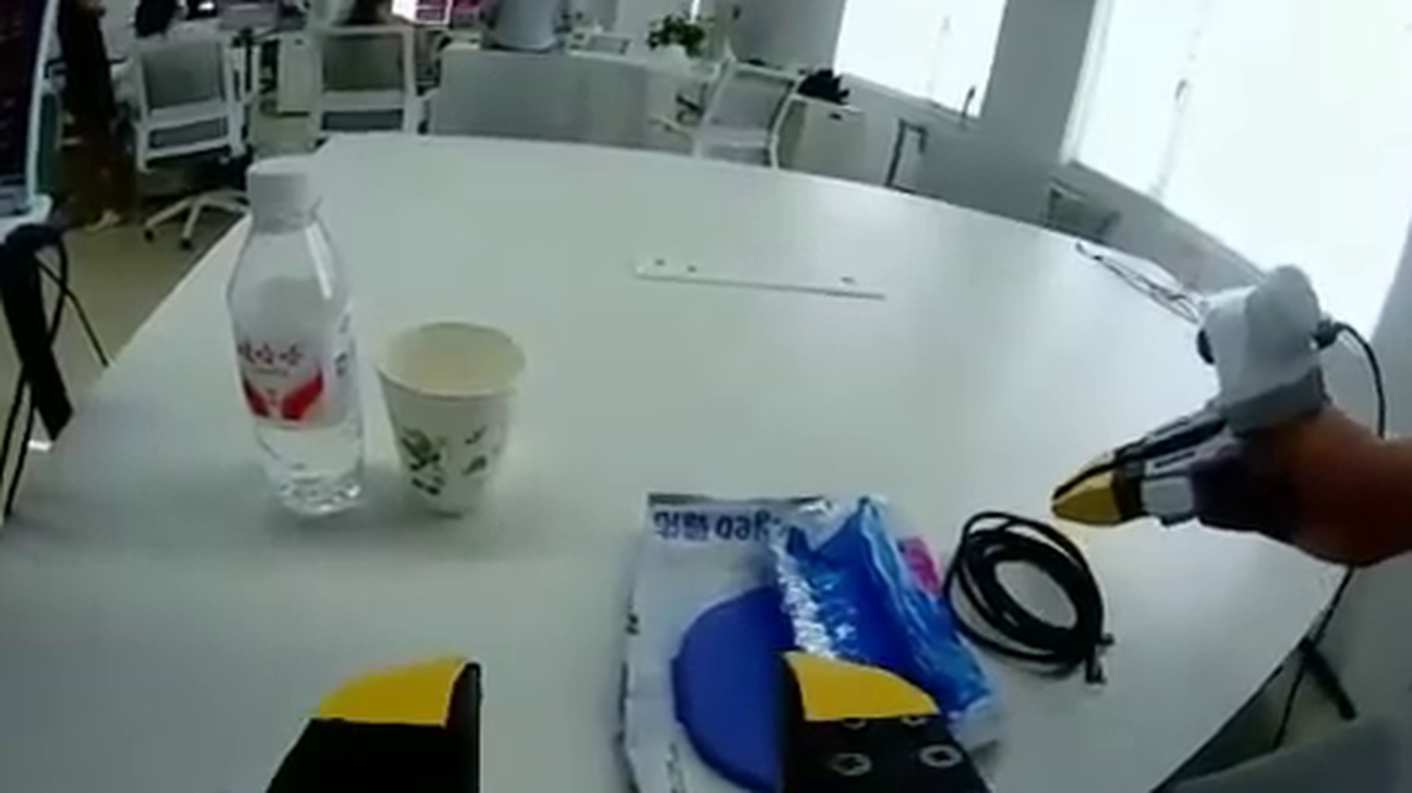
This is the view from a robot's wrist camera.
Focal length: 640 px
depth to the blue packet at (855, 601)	27 centimeters
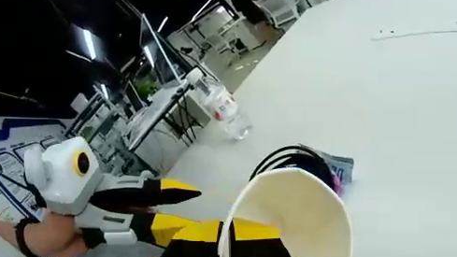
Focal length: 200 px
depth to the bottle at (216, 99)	37 centimeters
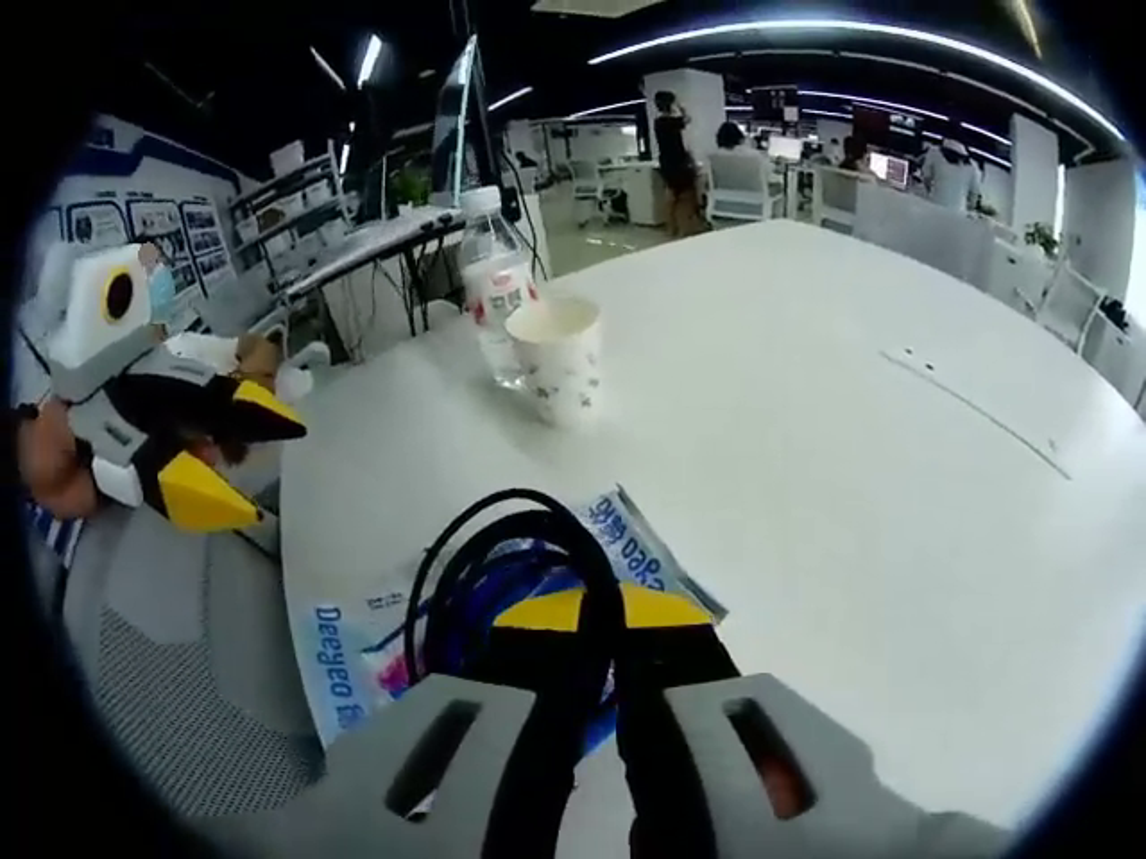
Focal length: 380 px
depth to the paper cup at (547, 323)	28 centimeters
